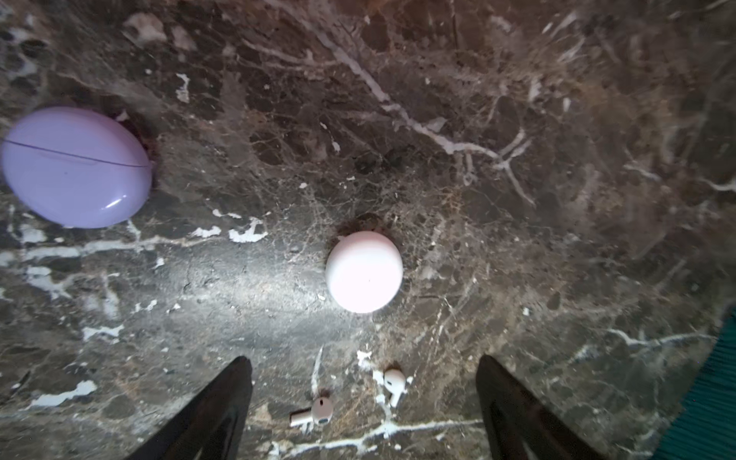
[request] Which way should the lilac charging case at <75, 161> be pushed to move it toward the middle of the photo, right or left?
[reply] Right.
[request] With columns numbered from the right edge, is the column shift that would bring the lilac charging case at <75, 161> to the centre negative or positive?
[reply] Negative.
